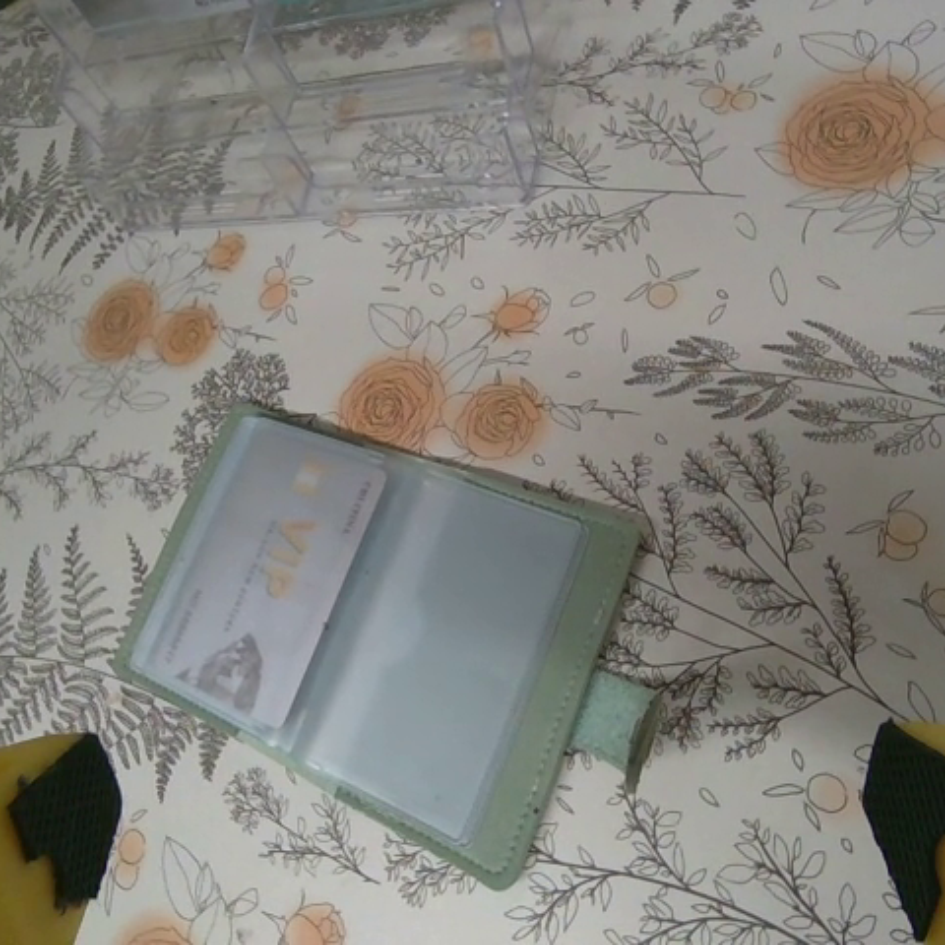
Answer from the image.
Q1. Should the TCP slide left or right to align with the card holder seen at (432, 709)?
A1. left

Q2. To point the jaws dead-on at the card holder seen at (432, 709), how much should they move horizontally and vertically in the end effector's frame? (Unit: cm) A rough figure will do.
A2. 2 centimeters to the left, then 8 centimeters down

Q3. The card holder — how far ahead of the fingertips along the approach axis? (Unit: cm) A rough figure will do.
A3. 10 centimeters

